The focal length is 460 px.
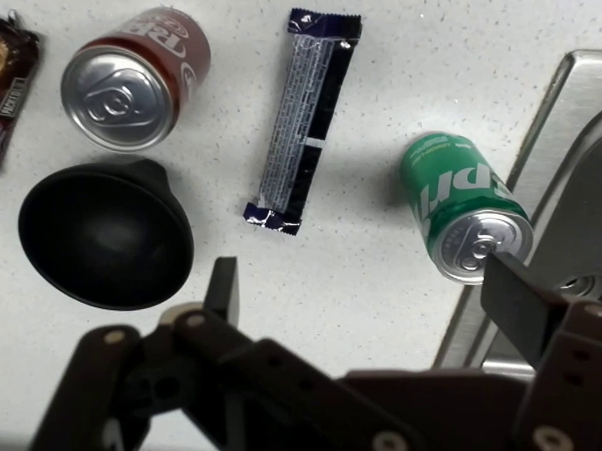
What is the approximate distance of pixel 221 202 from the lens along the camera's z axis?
36.6cm

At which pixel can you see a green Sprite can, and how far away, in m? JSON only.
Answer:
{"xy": [444, 175], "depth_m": 0.282}

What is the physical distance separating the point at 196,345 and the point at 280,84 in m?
0.245

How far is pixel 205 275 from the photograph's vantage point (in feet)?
1.333

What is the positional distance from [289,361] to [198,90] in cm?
26.7

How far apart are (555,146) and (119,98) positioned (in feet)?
0.960

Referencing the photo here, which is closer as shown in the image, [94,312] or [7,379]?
[94,312]

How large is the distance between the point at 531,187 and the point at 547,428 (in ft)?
1.025

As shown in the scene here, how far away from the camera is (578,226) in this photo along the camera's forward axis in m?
0.369

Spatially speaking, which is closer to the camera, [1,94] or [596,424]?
[596,424]

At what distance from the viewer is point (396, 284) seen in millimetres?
404

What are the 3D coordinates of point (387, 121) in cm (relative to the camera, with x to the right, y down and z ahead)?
(6.1, -7.3, 32.9)

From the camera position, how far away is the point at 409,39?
302 mm

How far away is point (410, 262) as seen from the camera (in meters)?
0.392

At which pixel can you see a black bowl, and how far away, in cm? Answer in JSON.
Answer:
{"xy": [105, 242], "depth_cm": 35.0}

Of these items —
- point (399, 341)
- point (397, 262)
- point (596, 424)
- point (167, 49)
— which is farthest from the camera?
point (399, 341)

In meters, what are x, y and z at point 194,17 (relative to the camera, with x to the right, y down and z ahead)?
(-0.069, -0.135, 0.295)

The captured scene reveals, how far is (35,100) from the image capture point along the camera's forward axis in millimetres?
325

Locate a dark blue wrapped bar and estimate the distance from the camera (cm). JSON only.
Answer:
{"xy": [303, 125], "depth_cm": 31.2}

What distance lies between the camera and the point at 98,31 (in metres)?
0.298
